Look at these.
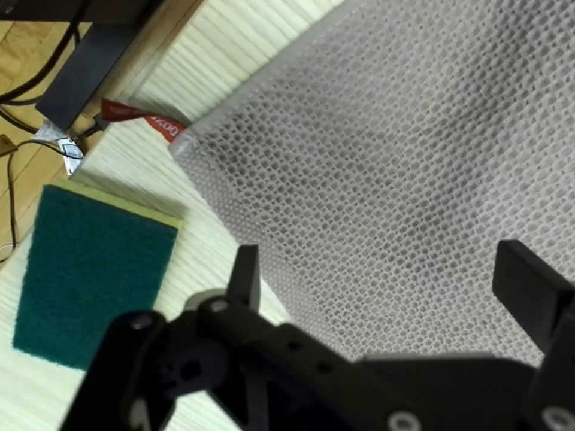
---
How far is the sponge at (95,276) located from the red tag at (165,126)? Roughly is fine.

90 mm.

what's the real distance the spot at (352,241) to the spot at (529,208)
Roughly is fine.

93 mm.

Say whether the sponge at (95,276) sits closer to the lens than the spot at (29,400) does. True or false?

True.

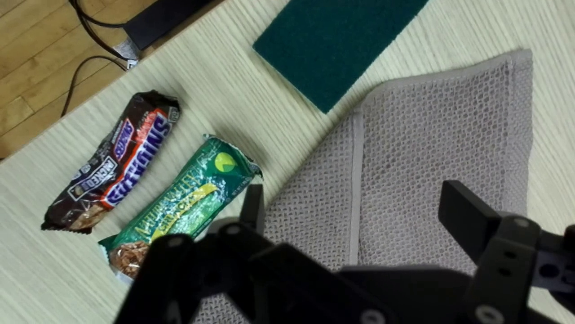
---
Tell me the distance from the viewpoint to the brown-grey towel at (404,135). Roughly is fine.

258 mm.

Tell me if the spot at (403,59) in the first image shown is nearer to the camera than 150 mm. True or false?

False.

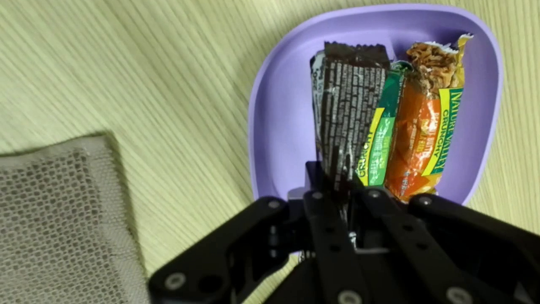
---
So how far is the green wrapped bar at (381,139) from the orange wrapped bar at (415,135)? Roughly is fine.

26 mm.

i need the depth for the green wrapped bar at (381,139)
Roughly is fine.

214 mm.

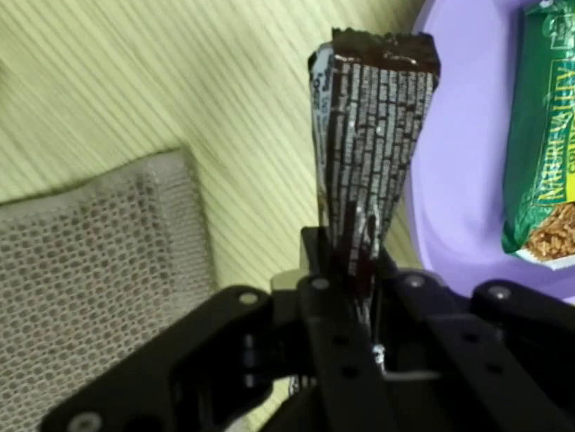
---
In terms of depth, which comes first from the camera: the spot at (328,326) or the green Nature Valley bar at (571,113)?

The spot at (328,326).

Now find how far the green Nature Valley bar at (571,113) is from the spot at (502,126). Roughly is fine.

32 mm.

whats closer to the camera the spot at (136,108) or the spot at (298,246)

The spot at (136,108).

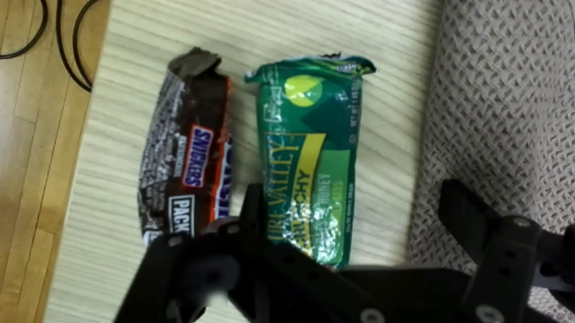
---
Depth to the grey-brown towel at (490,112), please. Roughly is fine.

140 mm.

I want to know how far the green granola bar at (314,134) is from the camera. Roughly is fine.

131 mm.

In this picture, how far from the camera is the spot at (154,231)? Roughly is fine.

138 mm.

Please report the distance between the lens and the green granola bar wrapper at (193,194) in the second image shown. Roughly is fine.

232 mm.

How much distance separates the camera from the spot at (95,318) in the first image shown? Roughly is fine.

250 mm.

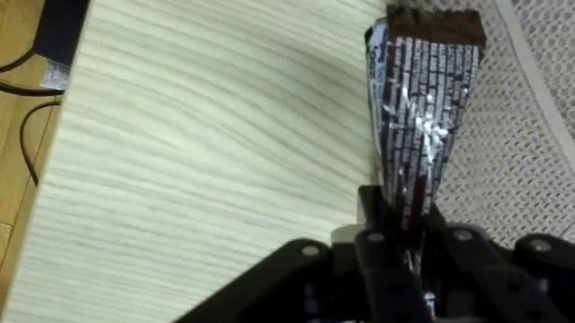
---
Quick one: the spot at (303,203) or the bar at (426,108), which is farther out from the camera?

The spot at (303,203).

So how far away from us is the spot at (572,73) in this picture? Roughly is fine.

214 mm.

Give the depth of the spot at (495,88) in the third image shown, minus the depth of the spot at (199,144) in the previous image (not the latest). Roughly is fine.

90 mm.

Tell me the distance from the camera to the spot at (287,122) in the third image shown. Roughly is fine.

226 mm.

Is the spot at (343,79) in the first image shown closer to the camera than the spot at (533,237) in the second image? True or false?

False.

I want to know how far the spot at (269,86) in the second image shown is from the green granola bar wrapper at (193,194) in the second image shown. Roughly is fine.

96 mm.

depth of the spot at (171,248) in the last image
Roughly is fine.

221 mm.

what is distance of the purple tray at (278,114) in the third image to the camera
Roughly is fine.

223 mm.

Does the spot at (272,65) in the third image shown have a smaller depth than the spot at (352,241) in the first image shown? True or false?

True.

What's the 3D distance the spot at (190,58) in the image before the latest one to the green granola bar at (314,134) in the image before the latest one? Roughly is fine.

57 mm.

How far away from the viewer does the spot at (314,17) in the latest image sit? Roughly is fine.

199 mm.

